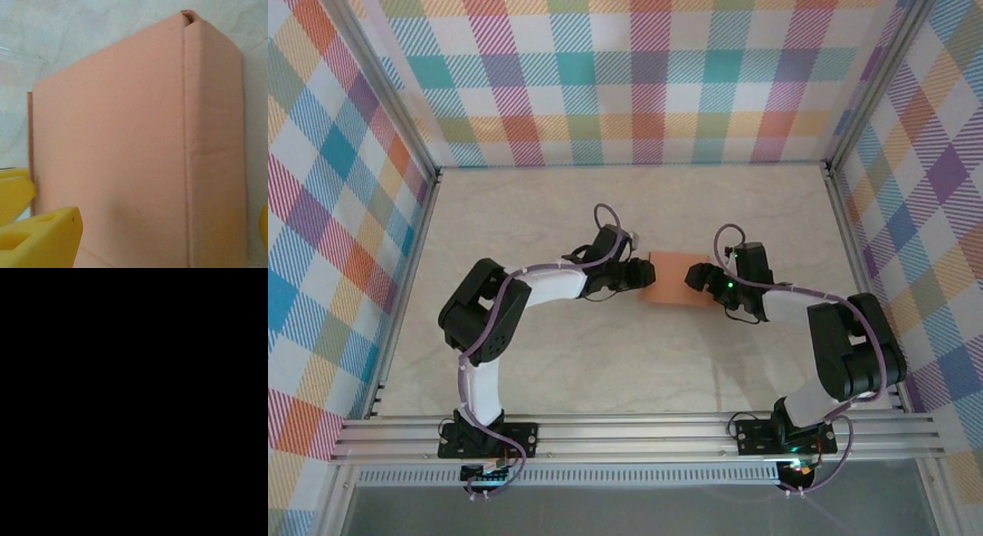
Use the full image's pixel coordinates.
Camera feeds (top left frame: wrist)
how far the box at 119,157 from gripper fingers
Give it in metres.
0.034 m

